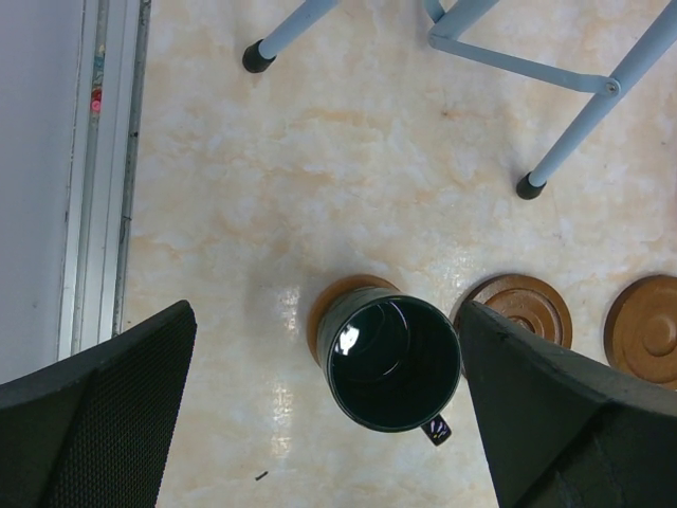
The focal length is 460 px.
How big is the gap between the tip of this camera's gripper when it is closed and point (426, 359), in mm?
211

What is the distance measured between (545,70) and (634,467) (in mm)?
263

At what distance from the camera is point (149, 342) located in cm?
10.9

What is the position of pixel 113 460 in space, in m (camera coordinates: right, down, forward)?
(-0.046, 0.042, 0.091)

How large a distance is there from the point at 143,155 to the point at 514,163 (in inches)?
11.99

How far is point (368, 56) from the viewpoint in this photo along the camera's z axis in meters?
0.367

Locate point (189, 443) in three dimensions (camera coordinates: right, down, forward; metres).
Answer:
(-0.118, 0.151, 0.359)

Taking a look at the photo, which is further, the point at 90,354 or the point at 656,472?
the point at 90,354

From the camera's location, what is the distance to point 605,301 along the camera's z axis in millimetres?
424

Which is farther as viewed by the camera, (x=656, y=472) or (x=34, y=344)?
(x=34, y=344)

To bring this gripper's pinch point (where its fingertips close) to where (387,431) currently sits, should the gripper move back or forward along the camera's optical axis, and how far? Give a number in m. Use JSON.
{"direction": "forward", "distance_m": 0.142}

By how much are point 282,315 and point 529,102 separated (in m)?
0.278

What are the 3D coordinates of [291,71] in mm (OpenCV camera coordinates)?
(-37, -143, 356)

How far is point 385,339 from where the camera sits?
1.226ft

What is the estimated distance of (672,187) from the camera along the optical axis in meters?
0.430

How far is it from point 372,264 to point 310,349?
8.7cm

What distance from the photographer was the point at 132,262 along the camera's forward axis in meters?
0.342

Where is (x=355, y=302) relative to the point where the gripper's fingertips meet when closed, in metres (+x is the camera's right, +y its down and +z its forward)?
(0.015, 0.012, 0.150)

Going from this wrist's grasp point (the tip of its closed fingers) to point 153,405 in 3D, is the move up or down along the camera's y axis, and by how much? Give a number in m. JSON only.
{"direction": "down", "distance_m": 0.018}

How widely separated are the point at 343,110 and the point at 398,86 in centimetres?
5.1

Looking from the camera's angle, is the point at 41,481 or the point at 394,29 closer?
the point at 41,481

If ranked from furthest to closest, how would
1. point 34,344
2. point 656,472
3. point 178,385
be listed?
point 34,344, point 178,385, point 656,472

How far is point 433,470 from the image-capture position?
1.317ft

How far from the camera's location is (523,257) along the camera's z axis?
1.329ft

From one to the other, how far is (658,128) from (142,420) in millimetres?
490

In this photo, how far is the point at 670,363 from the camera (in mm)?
432

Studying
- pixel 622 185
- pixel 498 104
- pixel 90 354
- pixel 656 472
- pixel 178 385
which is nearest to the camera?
pixel 656 472
